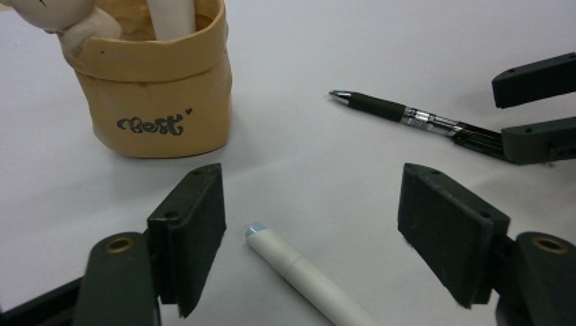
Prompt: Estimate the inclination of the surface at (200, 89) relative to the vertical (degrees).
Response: 0

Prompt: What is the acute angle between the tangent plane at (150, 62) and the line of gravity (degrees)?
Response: 6

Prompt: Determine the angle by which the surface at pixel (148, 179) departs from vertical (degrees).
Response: 90

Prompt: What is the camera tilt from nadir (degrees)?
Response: 39

